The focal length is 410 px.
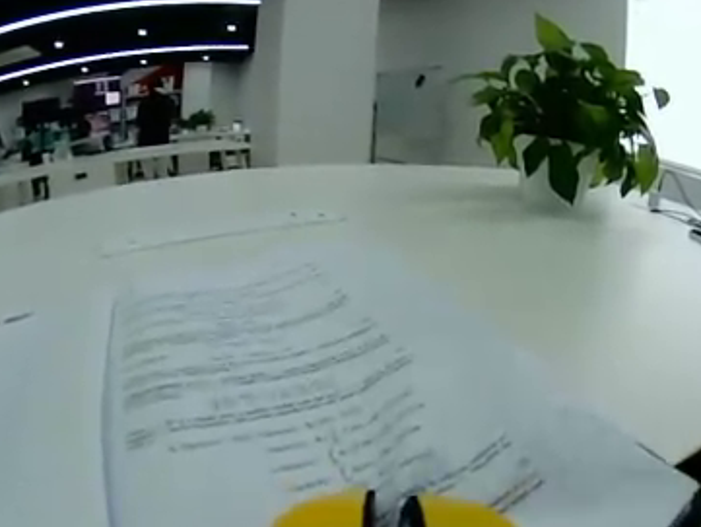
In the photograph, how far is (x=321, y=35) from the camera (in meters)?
2.514

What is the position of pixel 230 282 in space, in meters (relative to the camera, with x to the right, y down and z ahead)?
(-0.083, 0.012, 0.273)

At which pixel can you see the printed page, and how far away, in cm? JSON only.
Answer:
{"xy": [272, 389], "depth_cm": 16.5}

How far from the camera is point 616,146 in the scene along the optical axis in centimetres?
60.9

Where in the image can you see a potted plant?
(571, 115)

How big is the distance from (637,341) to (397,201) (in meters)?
0.445

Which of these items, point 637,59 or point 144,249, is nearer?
point 144,249

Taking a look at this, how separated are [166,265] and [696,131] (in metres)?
2.372

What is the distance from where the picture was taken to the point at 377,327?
21.9 cm

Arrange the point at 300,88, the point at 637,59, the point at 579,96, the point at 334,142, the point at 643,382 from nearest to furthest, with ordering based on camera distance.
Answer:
1. the point at 643,382
2. the point at 579,96
3. the point at 637,59
4. the point at 300,88
5. the point at 334,142

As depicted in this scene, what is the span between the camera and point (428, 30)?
3.108m

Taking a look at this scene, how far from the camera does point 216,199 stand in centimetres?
63.1

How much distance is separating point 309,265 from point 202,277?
3.21 inches

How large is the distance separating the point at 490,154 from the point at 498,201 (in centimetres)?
221.5

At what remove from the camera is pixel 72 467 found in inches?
4.44

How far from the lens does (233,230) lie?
0.445 metres

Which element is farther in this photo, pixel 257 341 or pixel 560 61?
pixel 560 61

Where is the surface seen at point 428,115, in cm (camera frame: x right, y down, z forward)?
(59.6, -119.7, 309.9)

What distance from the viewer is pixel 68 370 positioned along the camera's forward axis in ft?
0.559
